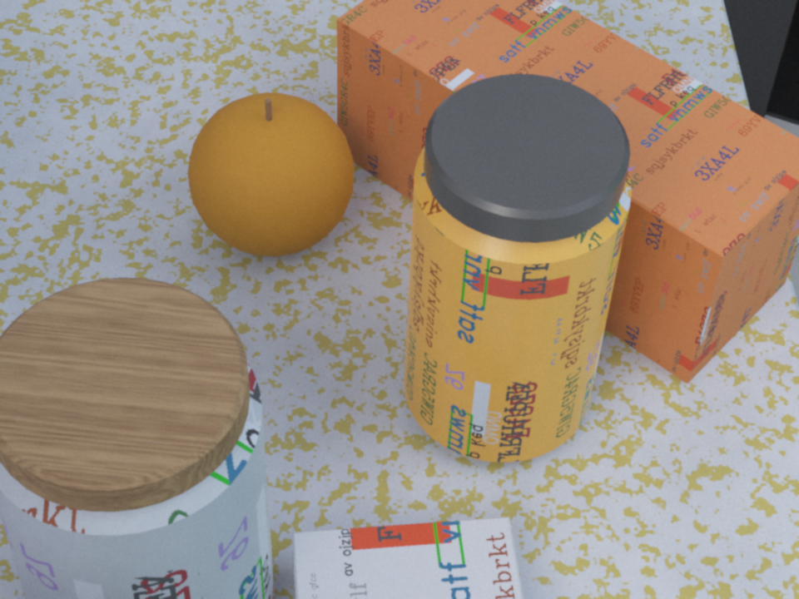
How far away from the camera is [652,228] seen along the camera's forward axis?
0.59 m

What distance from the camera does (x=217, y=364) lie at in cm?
46.6

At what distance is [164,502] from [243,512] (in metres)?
0.04

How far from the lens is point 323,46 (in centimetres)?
75.5

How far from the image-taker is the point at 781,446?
0.61 meters

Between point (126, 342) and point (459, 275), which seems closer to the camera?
point (126, 342)

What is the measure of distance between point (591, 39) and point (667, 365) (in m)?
0.14

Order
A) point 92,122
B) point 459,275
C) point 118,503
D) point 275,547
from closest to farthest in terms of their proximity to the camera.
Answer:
point 118,503, point 459,275, point 275,547, point 92,122

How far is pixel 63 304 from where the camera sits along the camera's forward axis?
47.9 cm

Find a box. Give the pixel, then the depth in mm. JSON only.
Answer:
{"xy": [682, 161], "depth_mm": 603}

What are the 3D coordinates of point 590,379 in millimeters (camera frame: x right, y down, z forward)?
(71, 30, 591)

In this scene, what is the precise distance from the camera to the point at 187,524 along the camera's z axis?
45.9 cm

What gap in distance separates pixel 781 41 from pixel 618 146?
1295 millimetres

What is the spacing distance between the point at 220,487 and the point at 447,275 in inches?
4.55

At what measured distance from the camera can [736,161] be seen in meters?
0.60

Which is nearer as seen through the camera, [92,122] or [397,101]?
[397,101]

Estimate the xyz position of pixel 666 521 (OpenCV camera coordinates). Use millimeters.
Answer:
(99, 82, 592)

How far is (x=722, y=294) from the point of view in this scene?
0.60 meters
